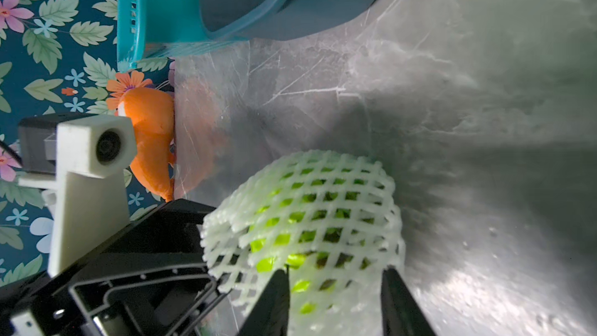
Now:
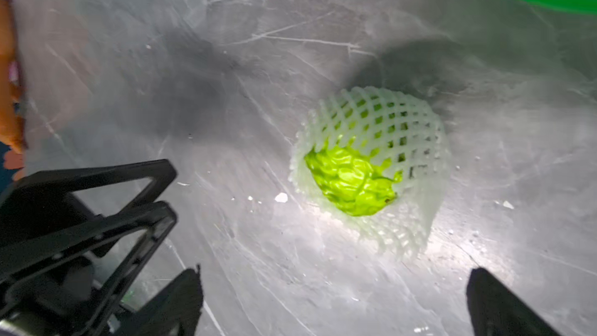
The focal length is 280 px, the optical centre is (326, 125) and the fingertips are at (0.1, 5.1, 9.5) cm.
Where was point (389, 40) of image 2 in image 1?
[370, 75]
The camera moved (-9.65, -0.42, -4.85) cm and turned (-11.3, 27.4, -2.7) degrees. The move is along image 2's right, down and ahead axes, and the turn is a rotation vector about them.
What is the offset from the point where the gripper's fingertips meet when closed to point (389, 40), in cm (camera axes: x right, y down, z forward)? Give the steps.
Same point in image 1: (370, 75)
Lens distortion: small
Without the rotation = (370, 75) rotated by (11.3, -27.4, 2.7) degrees = (235, 10)
Shift in x = 235 - 389 = -154 px
Pixels from centre = 235 - 326 = -91 px
Depth = (focal length * move right - pixels from centre * move ahead) / shift = (280 * (-9.65) - (-91) * (-4.85)) / (-154) = (-2702 - 441.35) / (-154) = -3143.35 / (-154) = 20.4 cm
Right of the camera: about 4.6 cm
Down from the camera: about -5.8 cm
From the fingertips = (right, down, depth) - fingertips = (4.6, -5.8, 20.4) - (0.1, 5.1, 9.5) = (4.5, -10.9, 10.9) cm
Between the fingers? no
